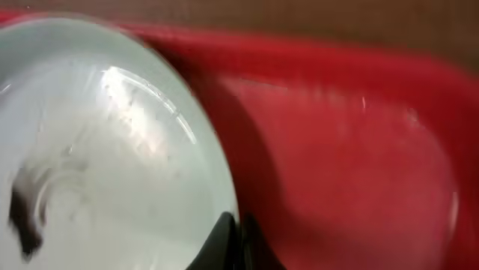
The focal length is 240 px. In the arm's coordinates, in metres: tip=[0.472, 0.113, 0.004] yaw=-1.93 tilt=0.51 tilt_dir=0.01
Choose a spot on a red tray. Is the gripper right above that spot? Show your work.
Red tray: pixel (360, 150)
Going straight down, the gripper lands at: (242, 215)
Error right in the image ≈ 0.048 m
Error up in the image ≈ 0.029 m
Image right, in the arm's axes = (cos(yaw), sin(yaw)) = (cos(-1.93), sin(-1.93)) = (-0.352, -0.936)
Image up, in the arm's axes = (-sin(yaw), cos(yaw)) = (0.936, -0.352)
Move = error right × image right + error up × image up = 0.048 × (-0.352, -0.936) + 0.029 × (0.936, -0.352) = (0.010, -0.055) m
Goal = tip + move = (0.472, 0.113) + (0.010, -0.055) = (0.482, 0.058) m
Distance to move = √(0.010² + (-0.055)²) = 0.056 m
Lined up (within 0.02 m)? 0.056 ≥ 0.02, so no
